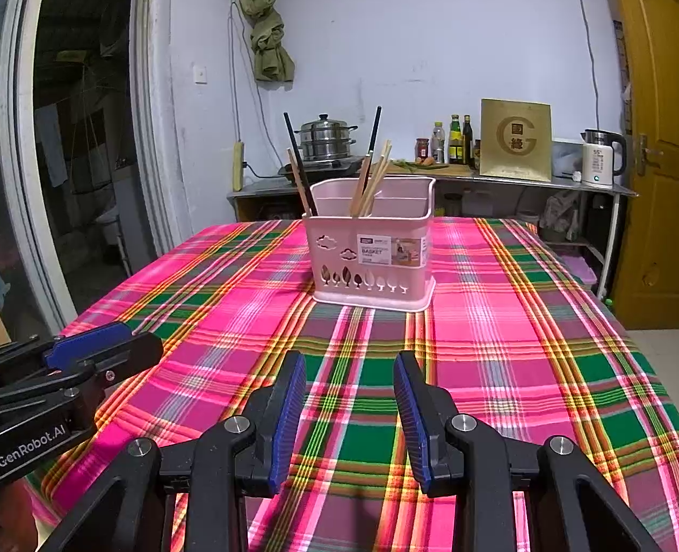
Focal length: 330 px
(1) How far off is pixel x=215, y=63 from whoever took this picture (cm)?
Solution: Looks like 122.0 cm.
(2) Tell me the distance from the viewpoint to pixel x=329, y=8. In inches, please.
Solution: The depth is 54.4 in.
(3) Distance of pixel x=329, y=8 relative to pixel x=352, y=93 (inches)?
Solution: It comes to 21.7 in.
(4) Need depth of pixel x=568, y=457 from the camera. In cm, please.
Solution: Its depth is about 5.6 cm.
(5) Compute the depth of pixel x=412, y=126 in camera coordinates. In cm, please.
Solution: Depth: 155.4 cm.
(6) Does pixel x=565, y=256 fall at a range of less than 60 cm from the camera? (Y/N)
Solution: N
